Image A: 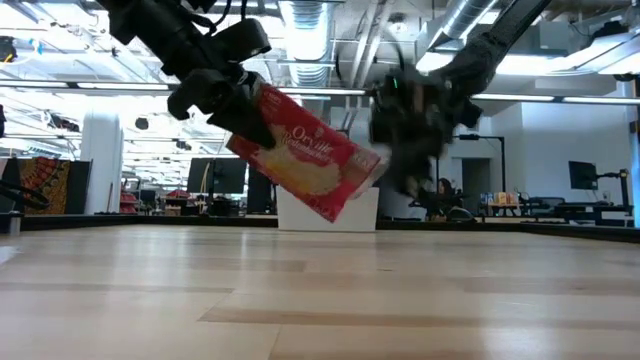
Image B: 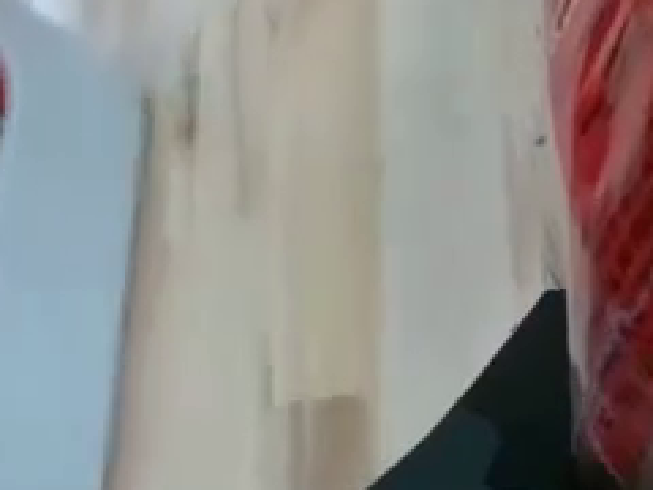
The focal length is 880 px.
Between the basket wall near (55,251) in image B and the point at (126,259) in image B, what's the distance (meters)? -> 0.031
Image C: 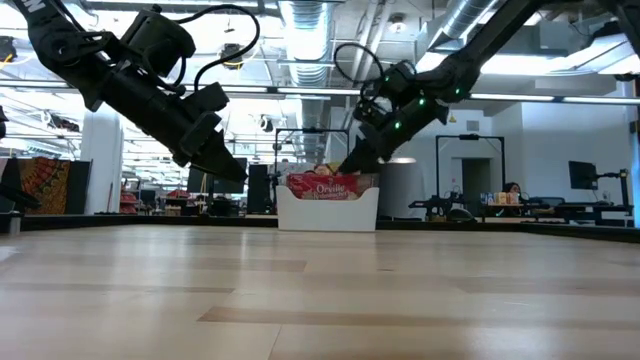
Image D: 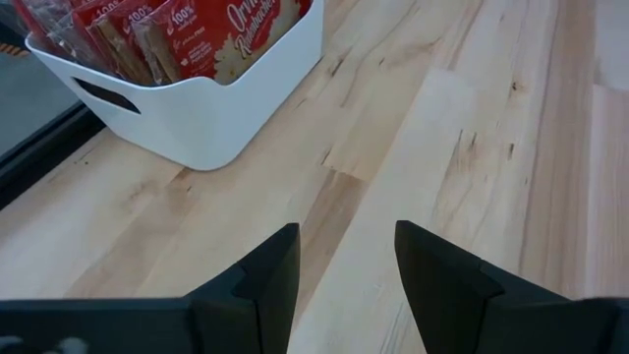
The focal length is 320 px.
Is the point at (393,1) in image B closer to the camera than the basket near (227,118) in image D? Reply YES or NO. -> NO.
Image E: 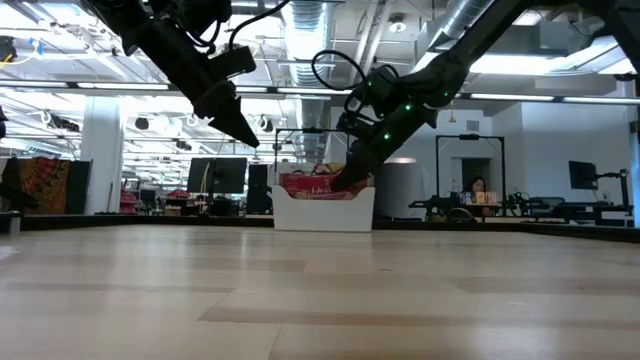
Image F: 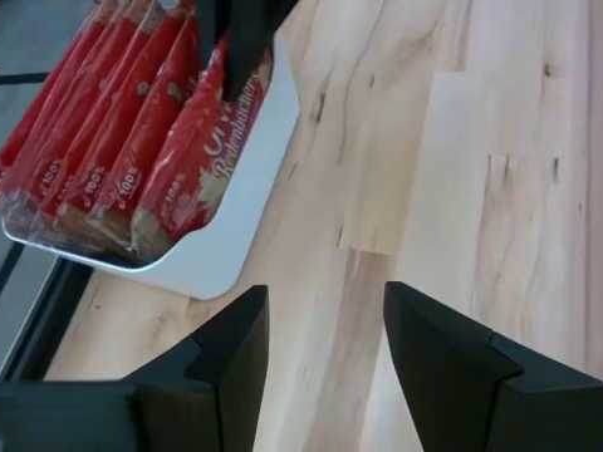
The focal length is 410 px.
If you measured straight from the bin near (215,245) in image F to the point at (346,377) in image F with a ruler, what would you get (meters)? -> 0.104
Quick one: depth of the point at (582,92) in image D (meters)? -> 0.266
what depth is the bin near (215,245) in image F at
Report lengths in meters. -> 0.238
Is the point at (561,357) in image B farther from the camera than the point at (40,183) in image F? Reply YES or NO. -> NO.
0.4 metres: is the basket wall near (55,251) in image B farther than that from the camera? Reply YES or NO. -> NO.
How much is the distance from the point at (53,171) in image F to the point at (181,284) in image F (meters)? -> 0.095
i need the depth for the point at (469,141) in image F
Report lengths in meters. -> 0.274
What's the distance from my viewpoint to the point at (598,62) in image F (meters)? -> 0.273
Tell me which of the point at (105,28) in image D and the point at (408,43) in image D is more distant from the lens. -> point at (408,43) in image D
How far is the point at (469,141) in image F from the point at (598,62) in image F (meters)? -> 0.099
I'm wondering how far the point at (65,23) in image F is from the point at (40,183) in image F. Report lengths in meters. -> 2.515
